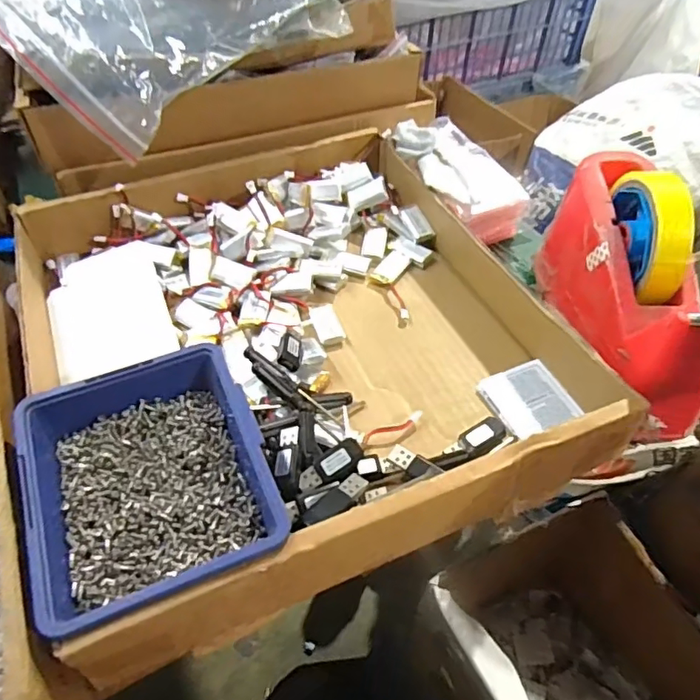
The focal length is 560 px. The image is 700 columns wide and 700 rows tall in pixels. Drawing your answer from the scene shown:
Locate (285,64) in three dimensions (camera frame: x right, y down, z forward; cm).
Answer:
(-6.2, -27.5, 54.2)

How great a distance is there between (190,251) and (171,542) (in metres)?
0.267

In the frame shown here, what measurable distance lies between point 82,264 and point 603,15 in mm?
1782

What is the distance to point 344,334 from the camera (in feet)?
1.441

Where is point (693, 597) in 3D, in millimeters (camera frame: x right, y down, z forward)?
(465, 335, 759)

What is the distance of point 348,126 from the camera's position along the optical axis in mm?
574

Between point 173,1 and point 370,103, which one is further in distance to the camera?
point 370,103

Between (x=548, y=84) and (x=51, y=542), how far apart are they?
5.484ft

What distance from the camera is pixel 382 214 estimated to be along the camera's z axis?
0.527m

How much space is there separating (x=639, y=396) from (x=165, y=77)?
16.68 inches

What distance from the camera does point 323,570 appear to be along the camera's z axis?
11.57 inches

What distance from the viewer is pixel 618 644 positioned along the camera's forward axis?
840 millimetres

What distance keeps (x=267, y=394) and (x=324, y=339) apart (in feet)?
0.244

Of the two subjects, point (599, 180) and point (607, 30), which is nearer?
point (599, 180)

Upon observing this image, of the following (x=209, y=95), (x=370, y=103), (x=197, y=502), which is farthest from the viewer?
(x=370, y=103)

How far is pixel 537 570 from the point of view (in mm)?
965

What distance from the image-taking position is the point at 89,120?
44.7 cm

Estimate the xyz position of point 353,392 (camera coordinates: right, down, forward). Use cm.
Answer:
(0.2, 3.1, 40.6)

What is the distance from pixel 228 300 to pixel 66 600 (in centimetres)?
24.5

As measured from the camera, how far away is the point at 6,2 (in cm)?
43.9

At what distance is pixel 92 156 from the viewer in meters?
0.522

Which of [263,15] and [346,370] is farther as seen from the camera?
[263,15]

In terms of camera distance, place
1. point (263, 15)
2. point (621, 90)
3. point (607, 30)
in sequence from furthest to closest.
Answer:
point (607, 30) → point (621, 90) → point (263, 15)
